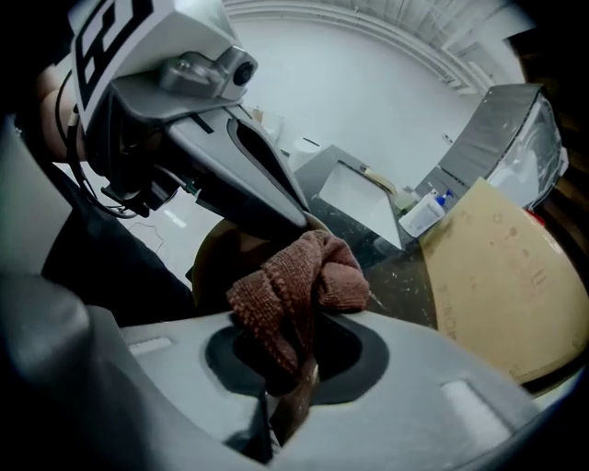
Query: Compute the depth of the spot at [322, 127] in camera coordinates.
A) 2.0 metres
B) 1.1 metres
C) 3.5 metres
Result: A
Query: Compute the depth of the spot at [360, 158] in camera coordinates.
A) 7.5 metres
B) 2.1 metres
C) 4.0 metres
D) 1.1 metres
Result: B
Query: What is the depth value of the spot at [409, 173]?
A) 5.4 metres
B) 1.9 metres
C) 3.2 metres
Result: B
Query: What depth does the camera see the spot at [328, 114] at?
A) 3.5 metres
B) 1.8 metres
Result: B
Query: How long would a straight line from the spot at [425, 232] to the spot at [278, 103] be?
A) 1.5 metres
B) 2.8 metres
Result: B
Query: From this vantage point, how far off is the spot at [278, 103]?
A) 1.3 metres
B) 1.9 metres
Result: B
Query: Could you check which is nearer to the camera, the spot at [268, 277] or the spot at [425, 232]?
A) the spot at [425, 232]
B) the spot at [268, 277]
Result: B
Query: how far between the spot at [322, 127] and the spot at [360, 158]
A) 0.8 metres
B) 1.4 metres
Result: A
